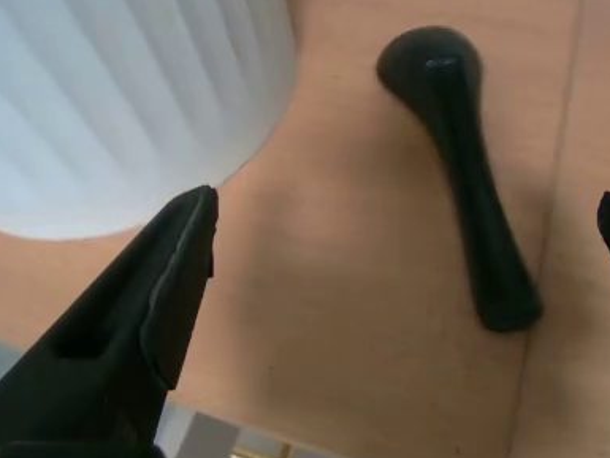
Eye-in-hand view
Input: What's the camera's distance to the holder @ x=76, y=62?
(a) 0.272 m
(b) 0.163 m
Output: b
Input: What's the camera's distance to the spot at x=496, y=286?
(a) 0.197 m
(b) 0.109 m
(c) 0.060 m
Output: a
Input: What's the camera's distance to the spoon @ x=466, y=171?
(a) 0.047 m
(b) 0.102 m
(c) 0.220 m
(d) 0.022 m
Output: c
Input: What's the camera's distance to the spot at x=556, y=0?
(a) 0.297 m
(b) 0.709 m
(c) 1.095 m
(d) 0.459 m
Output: a
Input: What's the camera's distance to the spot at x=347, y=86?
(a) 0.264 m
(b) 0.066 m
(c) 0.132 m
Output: a
